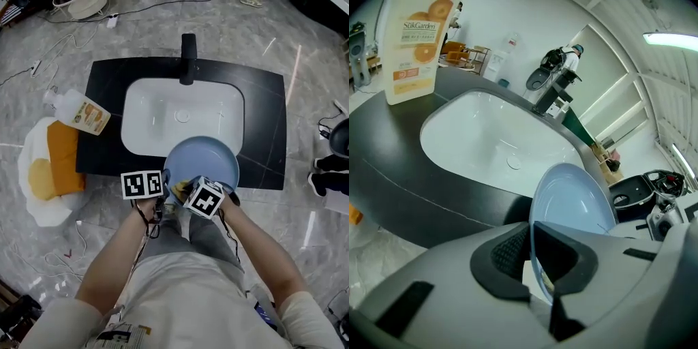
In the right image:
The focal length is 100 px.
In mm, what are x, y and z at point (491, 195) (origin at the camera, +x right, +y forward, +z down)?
(-38, 117, 25)

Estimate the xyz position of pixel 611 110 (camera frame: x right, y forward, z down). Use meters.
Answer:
(2.615, 2.142, -1.899)

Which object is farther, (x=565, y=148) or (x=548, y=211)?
(x=565, y=148)

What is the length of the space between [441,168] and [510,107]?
291mm

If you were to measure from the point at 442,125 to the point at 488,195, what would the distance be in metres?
0.16

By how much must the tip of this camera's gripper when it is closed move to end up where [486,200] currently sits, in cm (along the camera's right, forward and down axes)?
(-5.5, 0.1, -2.2)

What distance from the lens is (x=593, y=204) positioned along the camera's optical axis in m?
0.19

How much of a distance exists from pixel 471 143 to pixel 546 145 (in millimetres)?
264

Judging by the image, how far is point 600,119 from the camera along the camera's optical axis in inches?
95.78

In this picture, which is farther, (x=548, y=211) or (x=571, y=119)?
(x=571, y=119)

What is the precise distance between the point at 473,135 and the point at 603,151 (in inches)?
125.19

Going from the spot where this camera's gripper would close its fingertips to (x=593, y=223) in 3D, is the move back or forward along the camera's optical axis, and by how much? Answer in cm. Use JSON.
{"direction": "forward", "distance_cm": 6.3}

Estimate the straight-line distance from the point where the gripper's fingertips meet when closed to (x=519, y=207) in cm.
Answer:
2.6

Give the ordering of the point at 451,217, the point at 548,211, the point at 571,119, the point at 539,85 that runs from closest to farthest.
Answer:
the point at 451,217
the point at 548,211
the point at 539,85
the point at 571,119

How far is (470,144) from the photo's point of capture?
0.26 m

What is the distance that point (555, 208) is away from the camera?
0.498 ft

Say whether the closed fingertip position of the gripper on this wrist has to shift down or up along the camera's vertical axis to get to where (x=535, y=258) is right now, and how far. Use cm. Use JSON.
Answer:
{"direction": "down", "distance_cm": 4.3}

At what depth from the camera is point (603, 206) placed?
0.619 ft

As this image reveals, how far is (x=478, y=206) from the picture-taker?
104mm

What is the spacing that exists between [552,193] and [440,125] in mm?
227

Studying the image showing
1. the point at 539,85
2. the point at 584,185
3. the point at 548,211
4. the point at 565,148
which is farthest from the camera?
the point at 539,85

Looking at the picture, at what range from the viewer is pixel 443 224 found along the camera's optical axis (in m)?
0.08

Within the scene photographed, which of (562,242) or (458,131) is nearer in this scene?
(562,242)

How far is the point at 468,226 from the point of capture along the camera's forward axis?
0.09m

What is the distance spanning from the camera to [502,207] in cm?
11.7

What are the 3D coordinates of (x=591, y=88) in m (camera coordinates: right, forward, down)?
(1.747, 1.835, -2.227)

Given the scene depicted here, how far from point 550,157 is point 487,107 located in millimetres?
285
